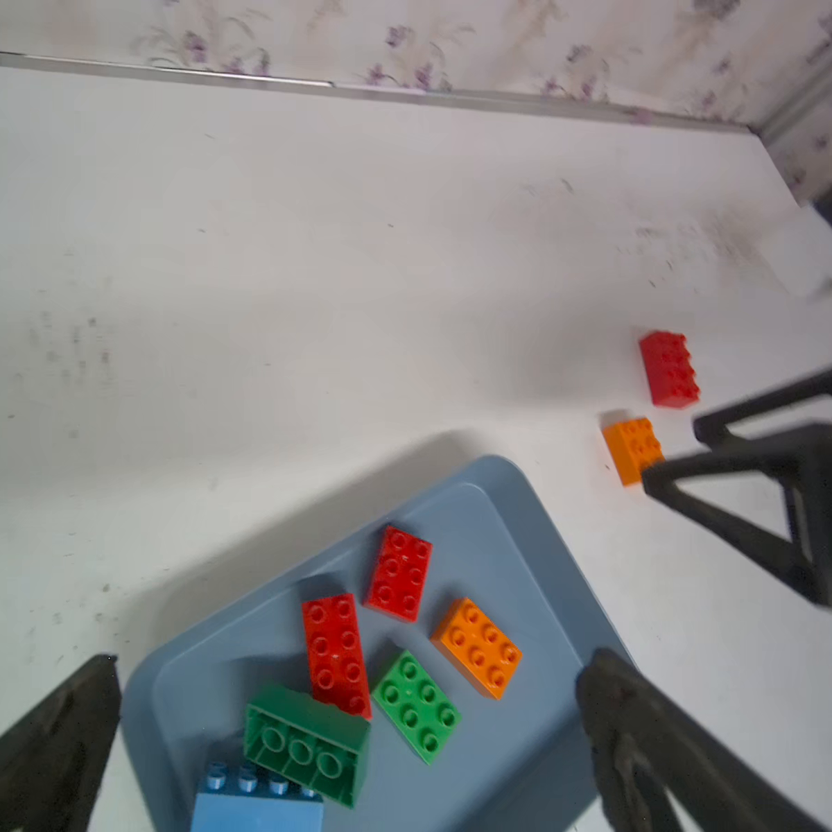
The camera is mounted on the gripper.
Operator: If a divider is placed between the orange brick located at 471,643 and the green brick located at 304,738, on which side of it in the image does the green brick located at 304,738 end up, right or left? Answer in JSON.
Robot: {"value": "left"}
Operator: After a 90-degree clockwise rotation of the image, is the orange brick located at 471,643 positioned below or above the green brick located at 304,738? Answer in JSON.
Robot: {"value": "below"}
